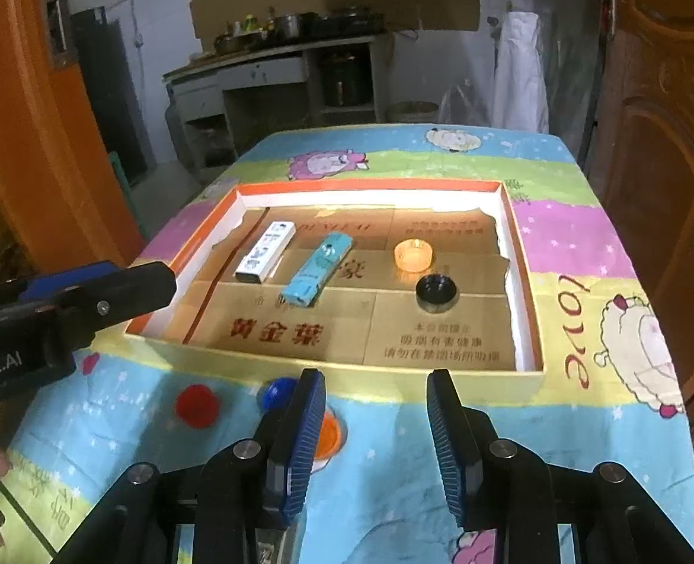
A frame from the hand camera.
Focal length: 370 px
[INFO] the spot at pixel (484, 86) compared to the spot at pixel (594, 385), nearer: The spot at pixel (594, 385)
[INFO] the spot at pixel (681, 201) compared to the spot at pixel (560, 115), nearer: The spot at pixel (681, 201)
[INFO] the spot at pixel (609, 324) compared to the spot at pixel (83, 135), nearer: The spot at pixel (609, 324)
